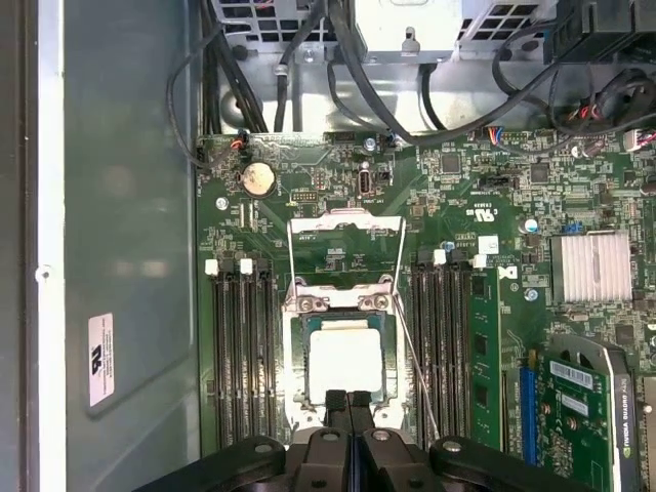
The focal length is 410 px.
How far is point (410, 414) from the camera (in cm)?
25.4
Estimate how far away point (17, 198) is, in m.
0.106
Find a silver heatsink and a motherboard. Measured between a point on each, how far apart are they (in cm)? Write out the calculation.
Silver heatsink: pixel (590, 265), depth ≈ 25.2 cm
Motherboard: pixel (456, 281), depth ≈ 25.4 cm
Offset in the image plane ≈ 8.4 cm
Depth offset = 25.4 - 25.2 = 0.2 cm
Total distance = √(offset in the image plane² + depth offset²) = √(8.4² + 0.2²) = 8.4 cm
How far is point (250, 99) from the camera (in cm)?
26.7
